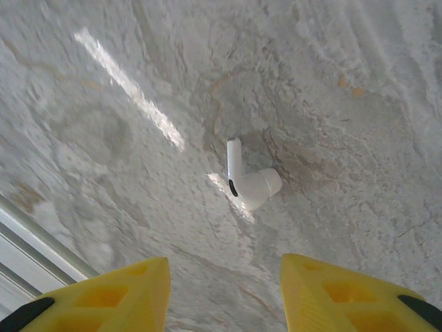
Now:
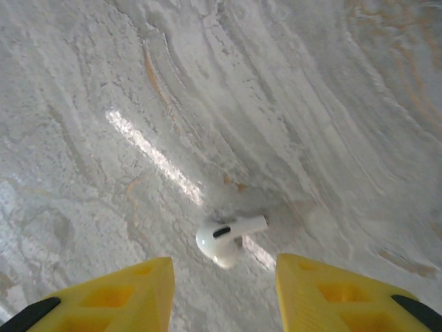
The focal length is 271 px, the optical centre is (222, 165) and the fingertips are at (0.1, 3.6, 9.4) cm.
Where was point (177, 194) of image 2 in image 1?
[276, 96]
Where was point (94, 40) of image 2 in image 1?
out of view
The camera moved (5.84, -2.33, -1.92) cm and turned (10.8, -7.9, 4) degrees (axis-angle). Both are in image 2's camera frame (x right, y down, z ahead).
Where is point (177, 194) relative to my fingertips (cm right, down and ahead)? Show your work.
Same point in image 1: (276, 96)
Lens distortion: small
With the camera's turn undone = (276, 96) rotated by (-10.8, 7.9, -4) degrees = (311, 142)
Disparity in x = 311 - 177 = 134 px
Pixels from centre = 311 - 222 = 89 px
Depth = (focal length * move right - pixels from centre * move ahead) / disparity = (271 * 5.84 - 89 * (-1.92)) / 134 = (1582.64 - (-170.88)) / 134 = 1753.52 / 134 = 13.1 cm
Right of the camera = (x - centre x) * depth / focal length = (177 - 222) * 13.1 / 271 = -2.2 cm
Down from the camera = (y - centre y) * depth / focal length = (194 - 165) * 13.1 / 271 = 1.4 cm
From the fingertips = (right, down, depth) - fingertips = (-2.2, 1.4, 13.1) - (0.1, 3.6, 9.4) = (-2.3, -2.2, 3.7) cm
Would closing now pinch that exact spot? no
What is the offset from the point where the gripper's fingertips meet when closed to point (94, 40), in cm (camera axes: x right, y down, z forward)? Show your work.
Same point in image 1: out of view, so can't triangulate
Estimated depth ≈ 12.1 cm
Right of the camera = (x - centre x) * depth / focal length = (94 - 222) * 12.1 / 271 = -5.7 cm
Down from the camera = (y - centre y) * depth / focal length = (40 - 165) * 12.1 / 271 = -5.6 cm
From the fingertips = (right, down, depth) - fingertips = (-5.7, -5.6, 12.1) - (0.1, 3.6, 9.4) = (-5.8, -9.2, 2.7) cm
Would closing now pinch that exact spot? no
